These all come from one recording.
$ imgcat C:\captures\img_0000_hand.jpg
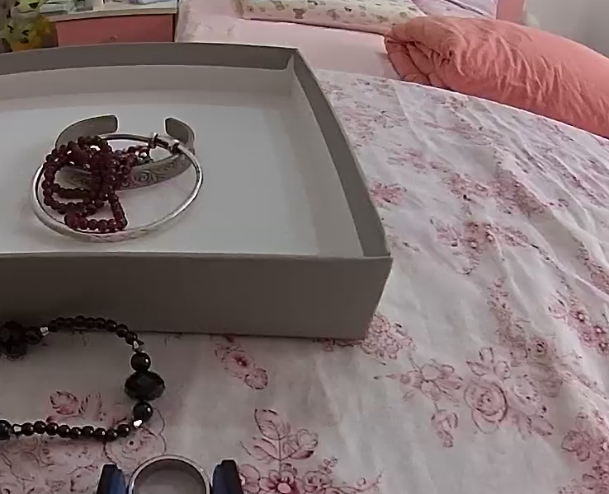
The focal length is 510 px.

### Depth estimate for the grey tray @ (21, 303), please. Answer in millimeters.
134 mm

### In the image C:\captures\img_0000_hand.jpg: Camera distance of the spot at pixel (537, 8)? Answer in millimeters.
2107 mm

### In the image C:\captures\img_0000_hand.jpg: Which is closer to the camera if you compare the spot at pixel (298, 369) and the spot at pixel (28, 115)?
the spot at pixel (298, 369)

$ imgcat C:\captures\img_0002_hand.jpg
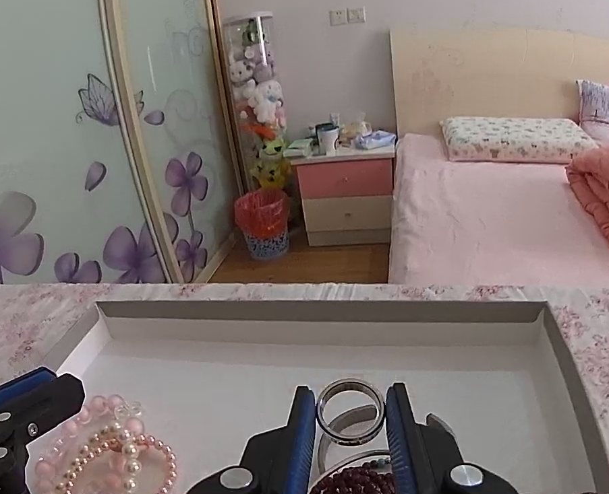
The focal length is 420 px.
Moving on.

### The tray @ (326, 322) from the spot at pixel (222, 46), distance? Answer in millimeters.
2111 mm

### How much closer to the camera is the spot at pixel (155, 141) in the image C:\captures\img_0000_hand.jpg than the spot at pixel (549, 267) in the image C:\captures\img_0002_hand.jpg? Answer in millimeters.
612 mm

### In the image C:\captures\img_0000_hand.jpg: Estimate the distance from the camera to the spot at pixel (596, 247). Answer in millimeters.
252 mm

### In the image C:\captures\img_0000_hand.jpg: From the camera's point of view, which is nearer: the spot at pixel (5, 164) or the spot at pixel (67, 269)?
the spot at pixel (67, 269)

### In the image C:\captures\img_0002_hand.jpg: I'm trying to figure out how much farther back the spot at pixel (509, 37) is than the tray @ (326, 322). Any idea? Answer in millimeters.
1380 mm

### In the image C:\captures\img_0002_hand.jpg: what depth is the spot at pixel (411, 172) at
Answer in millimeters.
1498 mm

